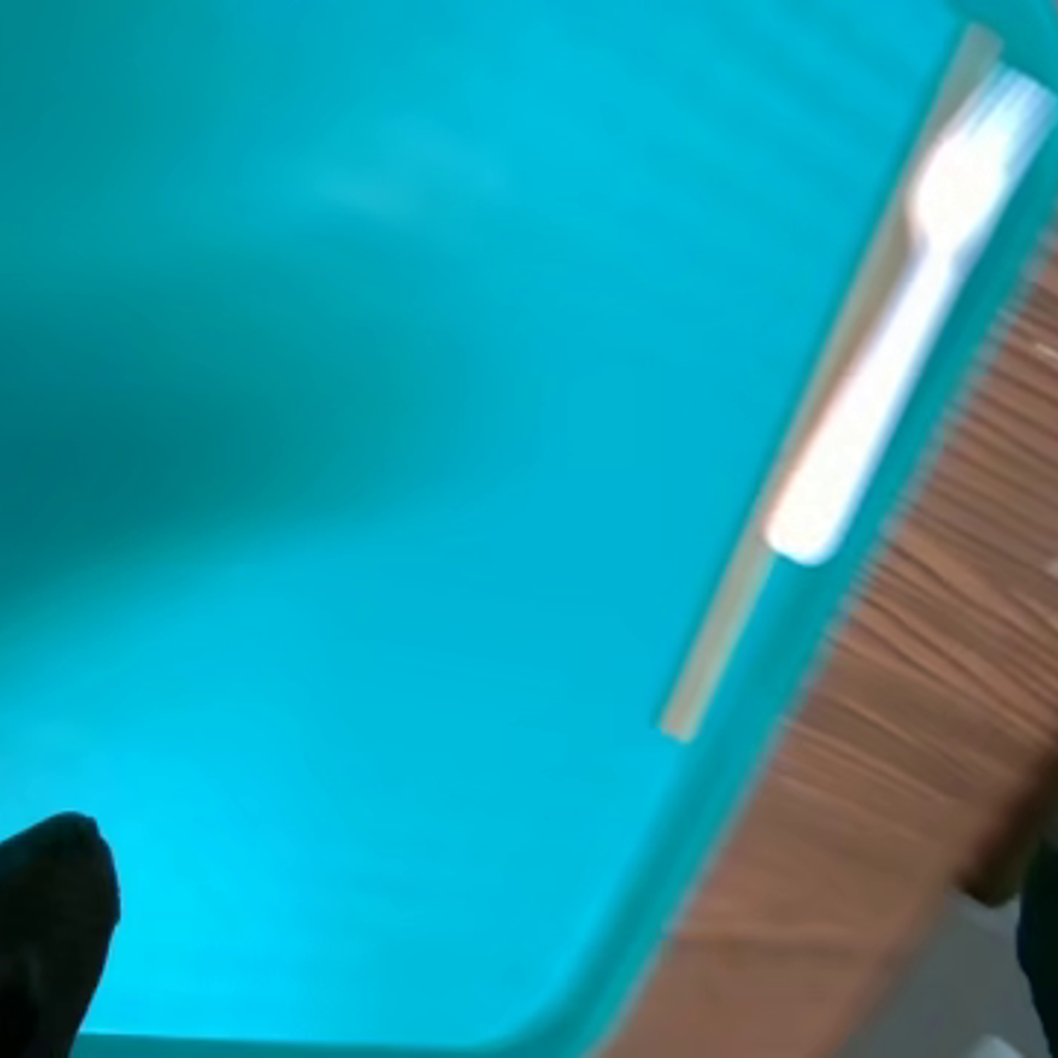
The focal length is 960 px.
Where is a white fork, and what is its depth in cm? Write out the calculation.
Position in the image: (983, 151)
Opposite edges: (779, 553), (1021, 76)
Size in pixels = √((1021 - 779)² + (553 - 76)²) = 535 px
True size ≈ 16.2 cm
Depth = focal length × true size / size in pixels = 960 × 16.2 / 535 = 29.1 cm
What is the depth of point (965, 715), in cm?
39.4
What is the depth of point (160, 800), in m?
0.27
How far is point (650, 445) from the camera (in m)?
0.29
